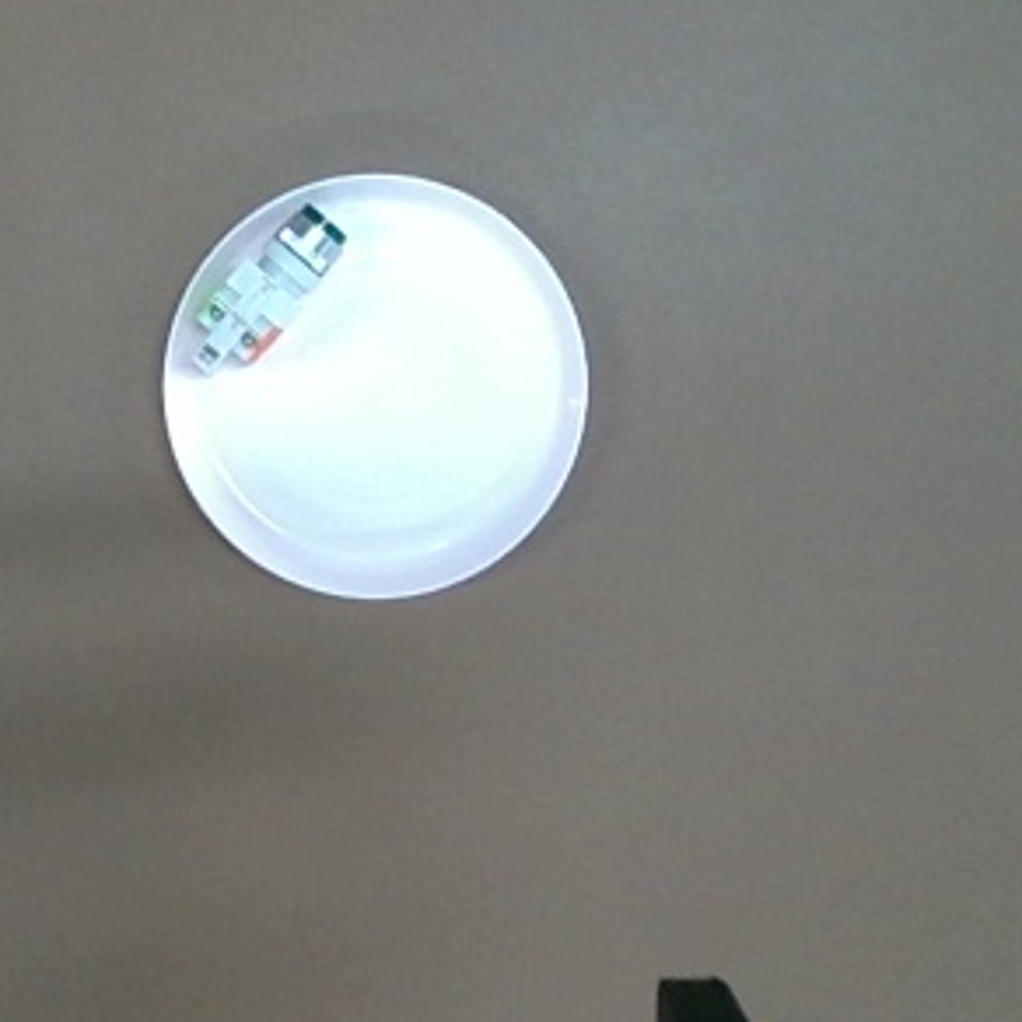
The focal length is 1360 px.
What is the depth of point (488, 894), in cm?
64.1
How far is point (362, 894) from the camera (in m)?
0.642
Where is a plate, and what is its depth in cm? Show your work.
Position in the image: (397, 442)
Edge pixels: (166, 386), (586, 386)
Apparent size = 586 - 166 = 420 px
Actual size ≈ 18.4 cm
Depth = focal length · actual size / apparent size = 1360 · 18.4 / 420 = 59.6 cm
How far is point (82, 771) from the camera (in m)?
0.637
